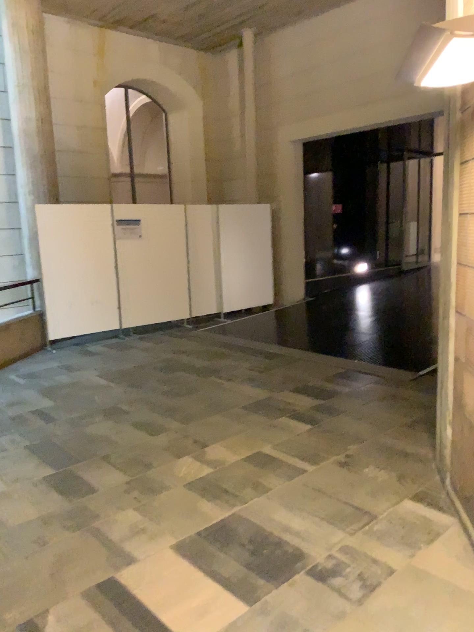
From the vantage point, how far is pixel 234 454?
362cm

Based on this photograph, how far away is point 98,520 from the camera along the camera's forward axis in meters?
2.86

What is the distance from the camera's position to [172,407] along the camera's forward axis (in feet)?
15.0

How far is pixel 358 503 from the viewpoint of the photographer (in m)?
2.93

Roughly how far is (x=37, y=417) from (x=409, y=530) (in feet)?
10.2

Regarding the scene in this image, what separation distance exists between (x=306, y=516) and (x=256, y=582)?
0.59 meters

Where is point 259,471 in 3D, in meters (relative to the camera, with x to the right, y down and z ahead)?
(0.14, 1.01, 3.35)

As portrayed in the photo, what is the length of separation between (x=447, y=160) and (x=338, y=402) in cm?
231

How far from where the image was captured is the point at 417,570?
2.37 meters

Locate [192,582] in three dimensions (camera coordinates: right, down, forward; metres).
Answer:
(-0.20, 1.19, 2.33)

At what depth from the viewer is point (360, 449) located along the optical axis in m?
3.60

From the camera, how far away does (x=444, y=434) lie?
2.97m

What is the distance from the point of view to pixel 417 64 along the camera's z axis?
1.84m

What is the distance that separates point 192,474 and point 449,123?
2607 mm

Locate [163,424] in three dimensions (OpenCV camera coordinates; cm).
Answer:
(-60, 88, 419)

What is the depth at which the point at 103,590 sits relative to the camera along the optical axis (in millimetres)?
2307

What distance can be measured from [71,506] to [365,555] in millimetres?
1654
